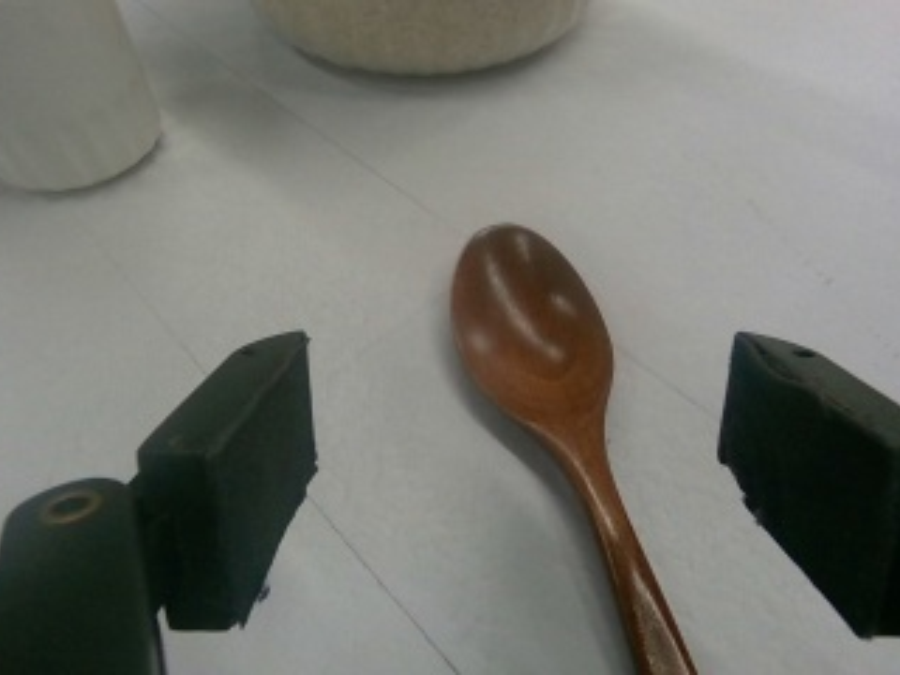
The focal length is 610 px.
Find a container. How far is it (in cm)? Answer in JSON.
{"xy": [417, 29], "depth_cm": 23.1}
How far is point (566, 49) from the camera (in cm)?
28.3
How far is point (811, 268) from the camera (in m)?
0.20
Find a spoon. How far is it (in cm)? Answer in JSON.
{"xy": [544, 338], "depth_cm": 16.6}
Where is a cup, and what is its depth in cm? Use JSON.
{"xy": [23, 85], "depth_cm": 18.5}
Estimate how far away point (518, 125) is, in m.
0.25
